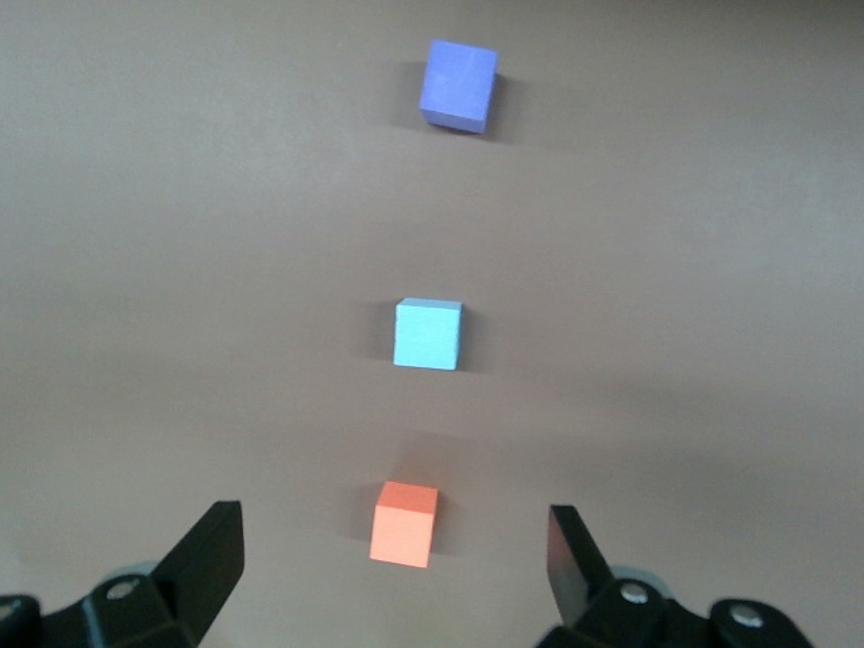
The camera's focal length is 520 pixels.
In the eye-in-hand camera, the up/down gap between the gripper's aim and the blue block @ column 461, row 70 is 25.1 centimetres up.
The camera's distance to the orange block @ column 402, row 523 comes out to 54.8 centimetres.
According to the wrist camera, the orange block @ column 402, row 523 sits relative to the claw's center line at 19.1 centimetres down.
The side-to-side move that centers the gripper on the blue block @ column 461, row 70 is 3.7 centimetres to the right.
